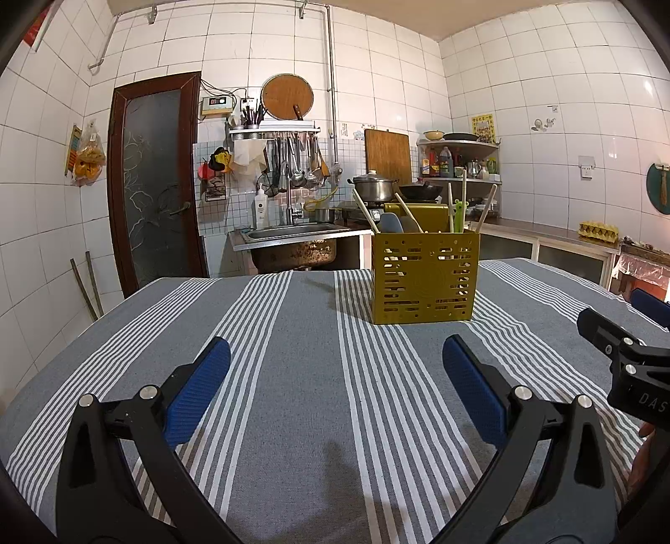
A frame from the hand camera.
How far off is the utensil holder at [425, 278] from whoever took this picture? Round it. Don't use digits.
thirty-four centimetres
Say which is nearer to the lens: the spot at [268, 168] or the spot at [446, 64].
the spot at [268, 168]
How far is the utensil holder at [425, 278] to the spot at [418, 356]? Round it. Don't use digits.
eleven centimetres
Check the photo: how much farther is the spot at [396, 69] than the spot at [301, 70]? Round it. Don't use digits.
thirty centimetres
